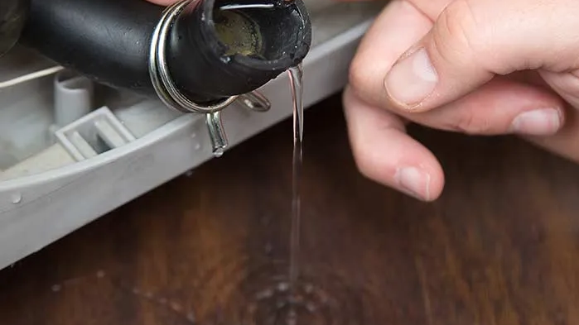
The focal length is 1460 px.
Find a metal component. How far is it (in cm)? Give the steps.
Pixel: (178, 97)
Endpoints: (153, 32), (226, 148)
Apparent size = √((226 − 153)² + (148 − 32)²) = 137 px
True size ≈ 3.9 cm
Depth = focal length × true size / apparent size = 1460 × 3.9 / 137 = 41.6 cm
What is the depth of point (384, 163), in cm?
47.2
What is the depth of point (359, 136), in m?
0.480
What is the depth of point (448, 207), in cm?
51.4
